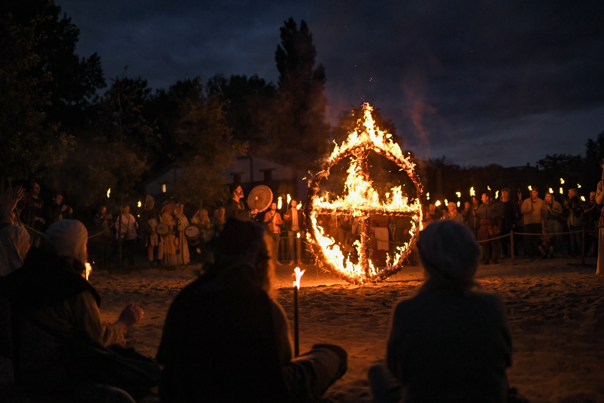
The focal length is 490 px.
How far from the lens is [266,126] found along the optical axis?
55764 mm

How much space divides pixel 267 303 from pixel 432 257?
0.88m

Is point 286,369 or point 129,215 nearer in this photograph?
point 286,369

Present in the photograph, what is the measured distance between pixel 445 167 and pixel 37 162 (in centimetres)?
3420

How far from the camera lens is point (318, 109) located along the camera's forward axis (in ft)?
180

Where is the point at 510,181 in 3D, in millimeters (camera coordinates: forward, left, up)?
(39831, -17079, 1621)

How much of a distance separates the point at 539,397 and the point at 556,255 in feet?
41.9

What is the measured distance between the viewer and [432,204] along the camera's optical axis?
16076 mm

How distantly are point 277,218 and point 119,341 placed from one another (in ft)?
40.8

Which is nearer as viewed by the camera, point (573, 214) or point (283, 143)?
point (573, 214)

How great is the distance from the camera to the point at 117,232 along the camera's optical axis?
1613 centimetres

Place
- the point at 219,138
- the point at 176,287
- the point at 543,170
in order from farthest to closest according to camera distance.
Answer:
1. the point at 543,170
2. the point at 219,138
3. the point at 176,287

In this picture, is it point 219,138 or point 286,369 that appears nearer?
point 286,369

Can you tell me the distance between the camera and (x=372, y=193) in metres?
11.4

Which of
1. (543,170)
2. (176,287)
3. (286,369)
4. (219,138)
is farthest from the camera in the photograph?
(543,170)

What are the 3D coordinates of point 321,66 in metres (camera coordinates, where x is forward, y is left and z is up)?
(58.27, -2.34, 16.11)

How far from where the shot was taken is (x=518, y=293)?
27.7 ft

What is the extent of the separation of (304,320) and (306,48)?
5595 centimetres

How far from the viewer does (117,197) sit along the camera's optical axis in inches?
863

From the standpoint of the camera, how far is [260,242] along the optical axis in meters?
2.72

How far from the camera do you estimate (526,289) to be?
8861 millimetres

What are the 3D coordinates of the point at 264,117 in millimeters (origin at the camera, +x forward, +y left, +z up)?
(56324, 4335, 9686)

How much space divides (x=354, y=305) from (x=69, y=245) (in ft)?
17.8
